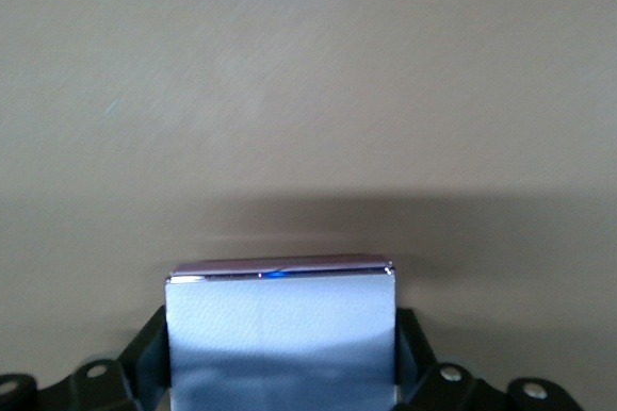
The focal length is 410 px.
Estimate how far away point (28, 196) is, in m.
0.15
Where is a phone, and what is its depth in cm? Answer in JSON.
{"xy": [280, 341], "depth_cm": 13.0}
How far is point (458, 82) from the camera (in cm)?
14.7
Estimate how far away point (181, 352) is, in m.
0.13
